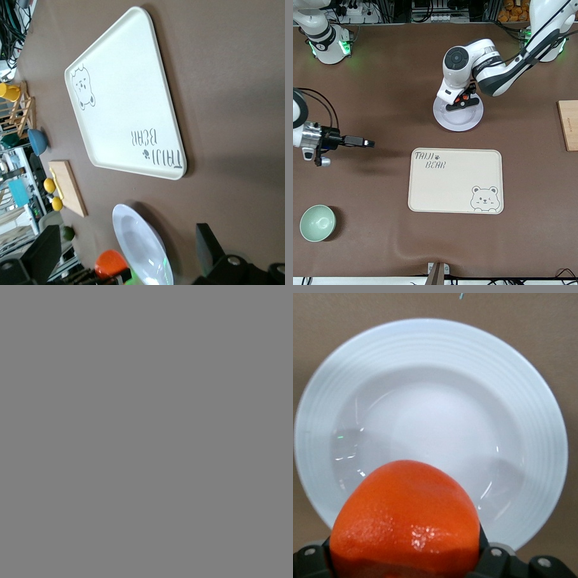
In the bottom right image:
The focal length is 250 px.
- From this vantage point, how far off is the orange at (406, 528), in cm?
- 10.3 cm
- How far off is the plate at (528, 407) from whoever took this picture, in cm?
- 18.0 cm
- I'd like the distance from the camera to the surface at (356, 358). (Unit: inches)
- 7.0 in
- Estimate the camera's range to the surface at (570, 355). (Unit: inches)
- 7.6 in
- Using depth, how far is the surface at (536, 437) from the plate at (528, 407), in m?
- 0.025 m
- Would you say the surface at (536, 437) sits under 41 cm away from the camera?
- Yes
